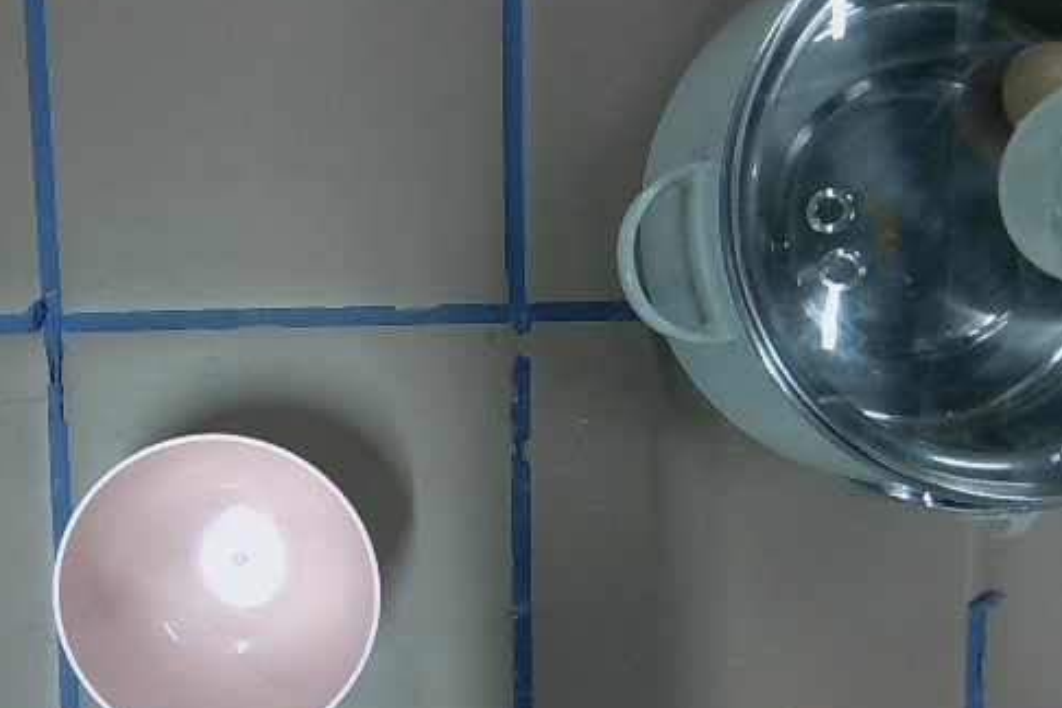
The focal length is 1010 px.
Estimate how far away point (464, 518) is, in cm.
52.8
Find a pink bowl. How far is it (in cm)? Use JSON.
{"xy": [215, 577], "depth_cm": 52.6}
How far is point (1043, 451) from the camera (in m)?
0.415
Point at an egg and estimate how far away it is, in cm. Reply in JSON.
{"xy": [1045, 68], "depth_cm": 44.0}
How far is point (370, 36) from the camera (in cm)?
50.7
